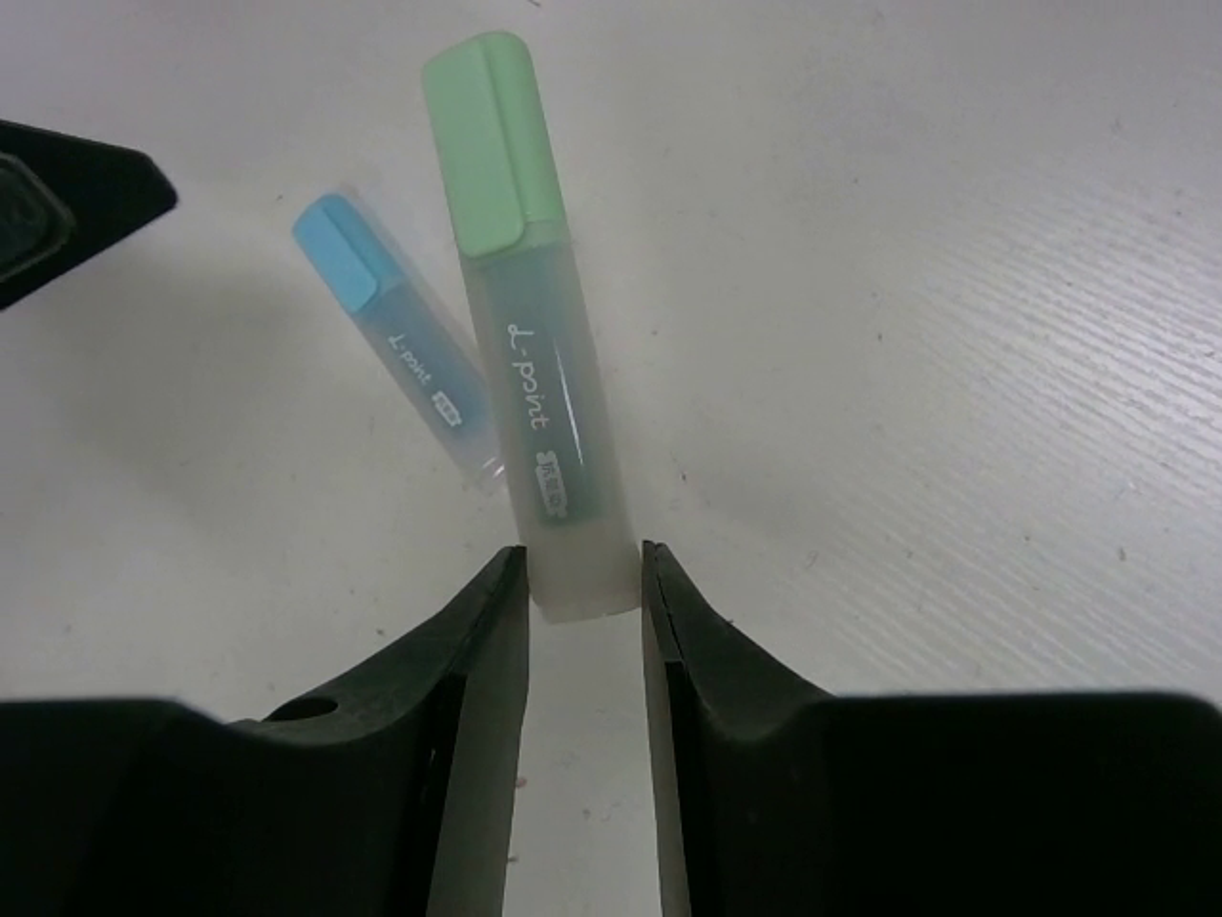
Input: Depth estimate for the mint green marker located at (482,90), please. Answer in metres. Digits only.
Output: 0.141
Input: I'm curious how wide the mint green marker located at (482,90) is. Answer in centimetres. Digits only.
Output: 2.1
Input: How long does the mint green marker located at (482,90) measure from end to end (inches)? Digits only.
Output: 4.5
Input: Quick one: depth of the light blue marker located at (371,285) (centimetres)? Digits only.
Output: 24.5
